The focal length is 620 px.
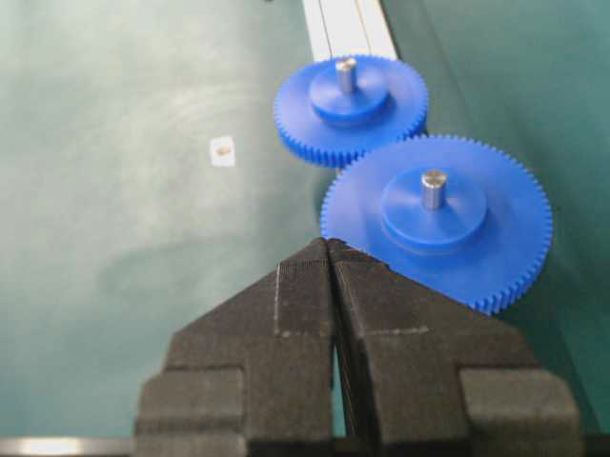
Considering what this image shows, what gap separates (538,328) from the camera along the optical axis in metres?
0.336

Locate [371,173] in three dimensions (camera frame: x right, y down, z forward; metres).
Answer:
(0.040, -0.037, 0.357)

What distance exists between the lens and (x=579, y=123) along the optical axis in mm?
424

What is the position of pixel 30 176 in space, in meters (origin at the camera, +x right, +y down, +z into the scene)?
(-0.213, -0.048, 0.485)

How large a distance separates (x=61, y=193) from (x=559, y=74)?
15.00 inches

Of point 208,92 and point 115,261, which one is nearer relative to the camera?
point 115,261

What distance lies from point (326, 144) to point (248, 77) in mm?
170

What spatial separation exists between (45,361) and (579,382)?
0.995 feet

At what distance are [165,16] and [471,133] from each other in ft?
1.082

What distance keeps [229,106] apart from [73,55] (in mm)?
190

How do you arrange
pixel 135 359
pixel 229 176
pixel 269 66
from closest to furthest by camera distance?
1. pixel 135 359
2. pixel 229 176
3. pixel 269 66

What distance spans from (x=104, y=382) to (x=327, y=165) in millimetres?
185

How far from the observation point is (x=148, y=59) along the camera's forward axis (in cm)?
55.7

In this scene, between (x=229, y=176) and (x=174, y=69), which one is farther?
(x=174, y=69)

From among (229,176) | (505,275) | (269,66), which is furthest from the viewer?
(269,66)

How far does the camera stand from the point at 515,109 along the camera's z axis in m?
0.441

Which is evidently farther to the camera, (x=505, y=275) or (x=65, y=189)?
(x=65, y=189)

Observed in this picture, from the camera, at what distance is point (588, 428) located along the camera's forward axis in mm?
301

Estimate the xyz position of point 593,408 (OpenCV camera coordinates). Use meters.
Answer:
(0.144, 0.085, 0.306)

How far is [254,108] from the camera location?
0.490 metres

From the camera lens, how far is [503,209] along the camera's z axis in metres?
0.329

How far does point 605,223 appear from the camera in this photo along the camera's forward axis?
1.218 ft

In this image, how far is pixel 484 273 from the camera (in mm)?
307
